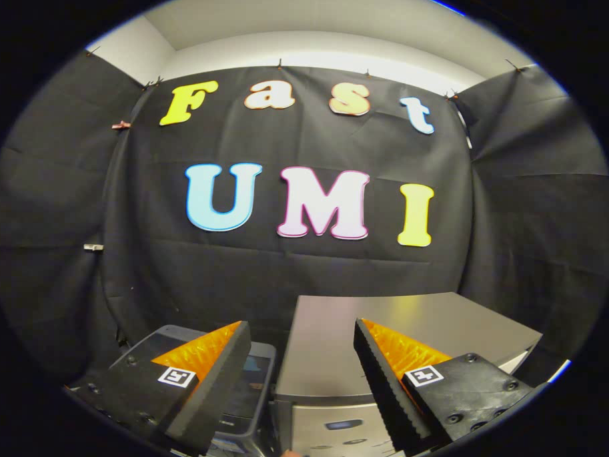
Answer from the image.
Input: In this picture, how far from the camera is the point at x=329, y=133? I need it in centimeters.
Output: 77.6 cm or so.
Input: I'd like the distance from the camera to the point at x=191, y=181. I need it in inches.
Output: Maybe 29.2 in.
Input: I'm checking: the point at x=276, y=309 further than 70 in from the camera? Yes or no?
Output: No.
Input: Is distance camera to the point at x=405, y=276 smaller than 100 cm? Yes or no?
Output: Yes.
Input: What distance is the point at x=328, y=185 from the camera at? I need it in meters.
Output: Maybe 0.763 m.
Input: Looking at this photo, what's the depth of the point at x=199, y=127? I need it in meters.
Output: Its depth is about 0.760 m.
